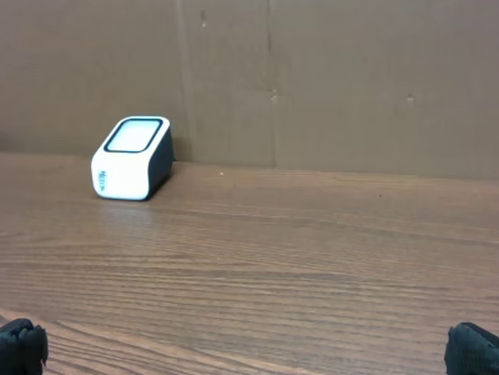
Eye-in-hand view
Q: Could you tell me whether the scanner would fit into a gap 20 cm wide?
A: Yep.
